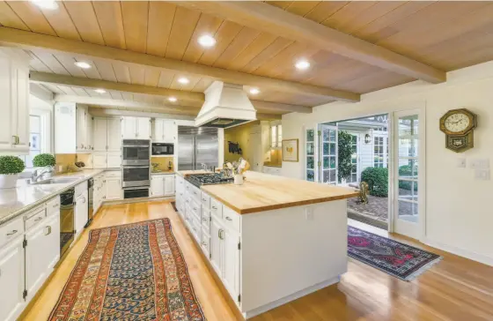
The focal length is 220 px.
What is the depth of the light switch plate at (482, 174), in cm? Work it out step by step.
Edge pixels: (474, 174), (490, 174)
Physical size ~ 18.6 cm
Size in pixels = 490 - 474 = 16 px
Depth = focal length * physical size / size in pixels = 220 * 18.6 / 16 = 255.8 cm
